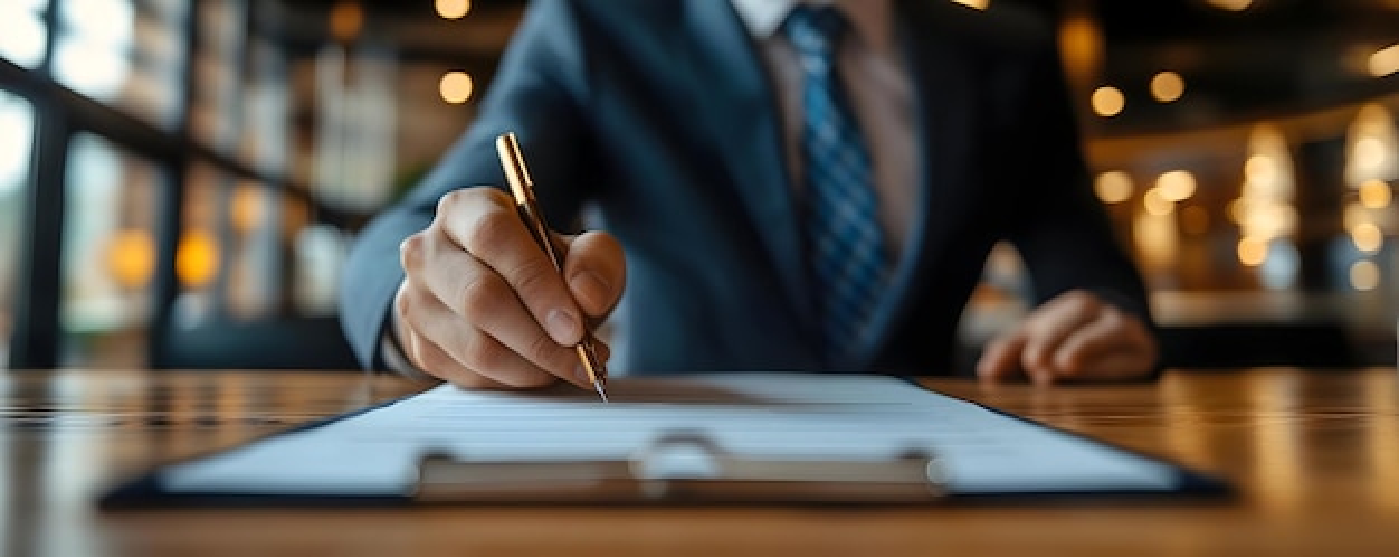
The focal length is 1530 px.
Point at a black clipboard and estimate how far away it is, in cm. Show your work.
Location: (660, 491)
Edges: (106, 491), (1223, 482)
Size in pixels = √((1223 − 106)² + (491 − 482)²) = 1117 px
Actual size ≈ 25.3 cm
Depth = focal length × actual size / size in pixels = 1530 × 25.3 / 1117 = 34.7 cm
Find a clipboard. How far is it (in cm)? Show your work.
Location: (669, 452)
Edges: (106, 497), (1214, 479)
Size in pixels = √((1214 − 106)² + (497 − 479)²) = 1108 px
Actual size ≈ 26.0 cm
Depth = focal length × actual size / size in pixels = 1530 × 26.0 / 1108 = 35.9 cm
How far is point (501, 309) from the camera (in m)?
0.530
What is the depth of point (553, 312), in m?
0.521
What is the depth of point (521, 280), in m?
0.524
